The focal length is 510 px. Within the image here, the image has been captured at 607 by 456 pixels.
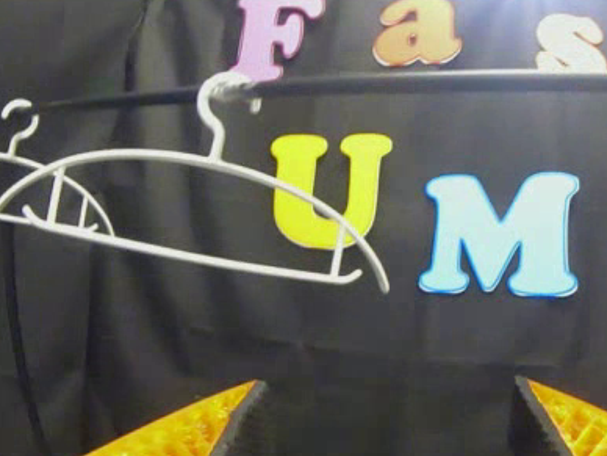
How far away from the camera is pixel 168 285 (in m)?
1.305

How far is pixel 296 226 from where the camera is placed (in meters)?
1.225

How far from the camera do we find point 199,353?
125.1cm

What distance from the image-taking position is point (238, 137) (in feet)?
4.364

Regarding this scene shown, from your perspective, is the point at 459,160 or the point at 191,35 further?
the point at 191,35

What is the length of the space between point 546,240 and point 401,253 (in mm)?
329

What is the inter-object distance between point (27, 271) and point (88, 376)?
1.313 ft

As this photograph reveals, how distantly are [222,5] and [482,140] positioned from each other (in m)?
0.942

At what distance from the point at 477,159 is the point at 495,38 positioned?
0.374 meters

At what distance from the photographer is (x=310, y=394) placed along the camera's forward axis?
1136 millimetres

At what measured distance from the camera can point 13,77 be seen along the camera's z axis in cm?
106.1

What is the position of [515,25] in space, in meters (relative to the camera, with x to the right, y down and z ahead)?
(0.529, -0.582, 1.098)

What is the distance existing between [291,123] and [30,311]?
2.876 ft

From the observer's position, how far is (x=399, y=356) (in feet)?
3.538

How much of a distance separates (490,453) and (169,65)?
56.51 inches

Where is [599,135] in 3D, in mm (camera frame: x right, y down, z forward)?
(666, -228, 973)

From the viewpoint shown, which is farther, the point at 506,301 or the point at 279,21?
the point at 279,21

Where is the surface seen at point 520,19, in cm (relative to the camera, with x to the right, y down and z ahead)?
(54.4, -60.5, 109.7)

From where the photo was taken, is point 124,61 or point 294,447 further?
point 124,61

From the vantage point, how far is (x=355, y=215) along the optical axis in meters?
1.183

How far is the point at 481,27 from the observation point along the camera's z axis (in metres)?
1.134
